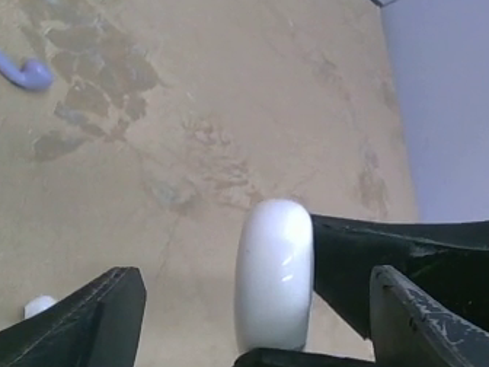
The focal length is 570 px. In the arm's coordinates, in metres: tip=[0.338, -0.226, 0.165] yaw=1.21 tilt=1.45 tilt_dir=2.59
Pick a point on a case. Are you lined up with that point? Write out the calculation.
Case: at (275, 274)
Spot straight below the gripper: (243, 281)
Gap right in the image ≈ 0.002 m
Gap up in the image ≈ 0.001 m
Image right, in the arm's axes = (cos(yaw), sin(yaw)) = (cos(1.21), sin(1.21)) = (0.353, 0.936)
Image up, in the arm's axes = (-sin(yaw), cos(yaw)) = (-0.936, 0.353)
Move = gap right × image right + gap up × image up = 0.002 × (0.353, 0.936) + 0.001 × (-0.936, 0.353) = (0.000, 0.002) m
Goal = tip + move = (0.338, -0.226) + (0.000, 0.002) = (0.338, -0.224) m
Distance to move = √(0.000² + 0.002²) = 0.002 m
Lined up (within 0.02 m)? 0.002 < 0.02, so yes
